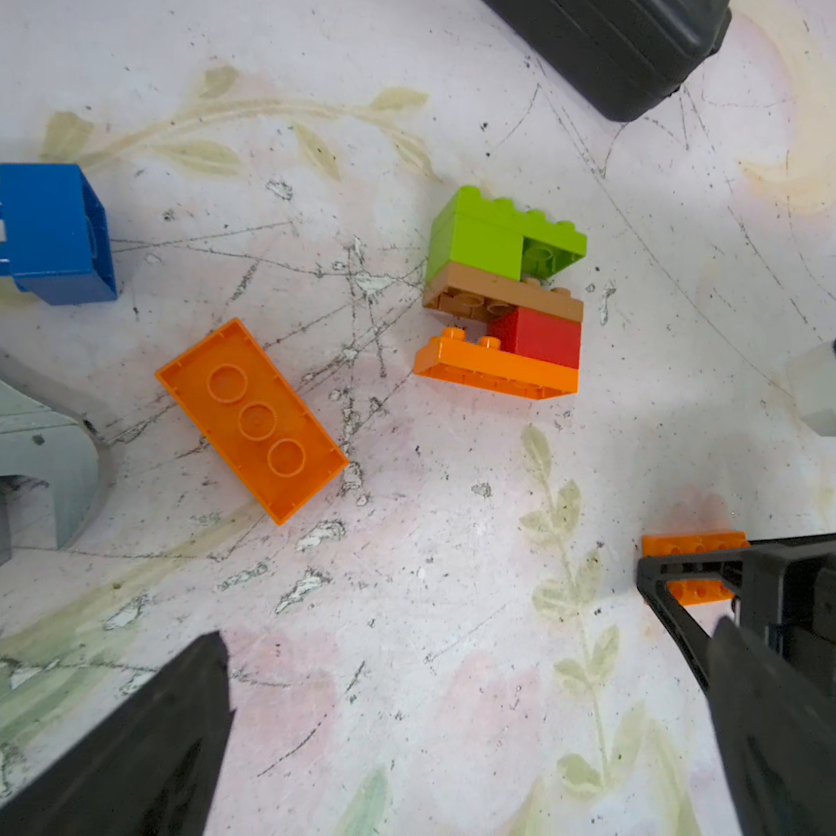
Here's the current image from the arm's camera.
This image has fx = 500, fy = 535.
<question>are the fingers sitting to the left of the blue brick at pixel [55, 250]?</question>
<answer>no</answer>
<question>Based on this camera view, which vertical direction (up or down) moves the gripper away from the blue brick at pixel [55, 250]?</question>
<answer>down</answer>
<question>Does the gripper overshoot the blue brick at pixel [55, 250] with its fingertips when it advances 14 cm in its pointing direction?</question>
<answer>yes</answer>
